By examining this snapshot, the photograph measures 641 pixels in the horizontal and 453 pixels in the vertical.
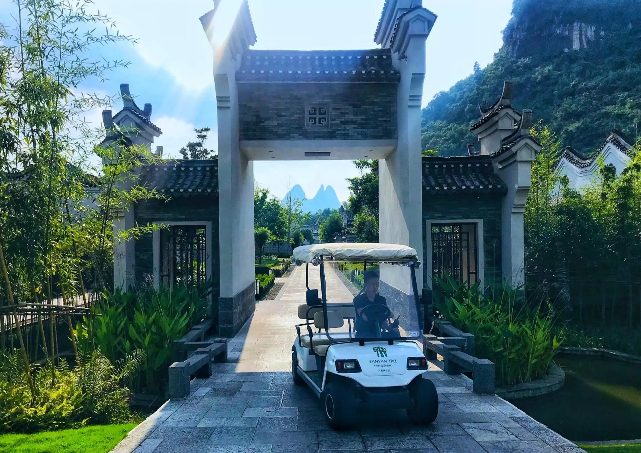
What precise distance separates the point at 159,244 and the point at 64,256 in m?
4.12

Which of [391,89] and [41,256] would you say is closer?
[41,256]

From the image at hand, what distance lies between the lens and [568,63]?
41000 mm

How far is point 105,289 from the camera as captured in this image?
7.84m

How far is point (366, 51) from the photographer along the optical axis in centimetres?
988

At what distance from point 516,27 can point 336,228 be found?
105ft

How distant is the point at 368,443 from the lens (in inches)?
162

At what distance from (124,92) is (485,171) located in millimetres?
8917

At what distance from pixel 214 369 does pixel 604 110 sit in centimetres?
3265

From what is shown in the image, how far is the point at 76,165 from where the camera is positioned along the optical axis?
19.4ft

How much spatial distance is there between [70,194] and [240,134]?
435cm

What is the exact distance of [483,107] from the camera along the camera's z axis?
38.9ft

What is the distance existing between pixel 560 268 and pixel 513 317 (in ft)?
9.15

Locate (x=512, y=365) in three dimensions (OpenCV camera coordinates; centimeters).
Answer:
(279, 202, 664)

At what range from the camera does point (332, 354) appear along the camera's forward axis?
14.7 ft

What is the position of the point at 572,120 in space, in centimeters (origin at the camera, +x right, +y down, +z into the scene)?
(1797, -758, 3256)

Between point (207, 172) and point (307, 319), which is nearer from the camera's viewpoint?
point (307, 319)

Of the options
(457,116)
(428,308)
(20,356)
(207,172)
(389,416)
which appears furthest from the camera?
(457,116)

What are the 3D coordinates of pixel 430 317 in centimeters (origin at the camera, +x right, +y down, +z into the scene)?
(208, 173, 867)

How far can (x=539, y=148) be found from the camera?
364 inches

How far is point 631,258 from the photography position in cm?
949

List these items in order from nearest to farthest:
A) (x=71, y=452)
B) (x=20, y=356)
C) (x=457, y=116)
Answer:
(x=71, y=452) < (x=20, y=356) < (x=457, y=116)

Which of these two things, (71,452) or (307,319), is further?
(307,319)
